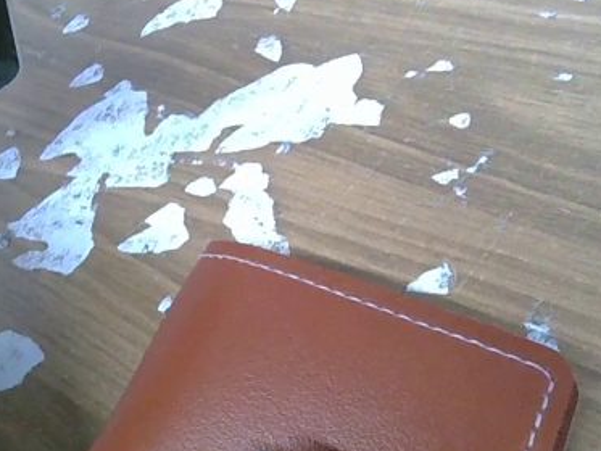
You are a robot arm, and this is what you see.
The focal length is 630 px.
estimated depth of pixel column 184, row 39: 19.0 cm
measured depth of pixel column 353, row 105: 16.1 cm
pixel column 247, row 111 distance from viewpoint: 16.8 cm
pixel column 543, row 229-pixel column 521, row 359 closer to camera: pixel column 521, row 359
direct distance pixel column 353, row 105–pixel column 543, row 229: 5.5 cm
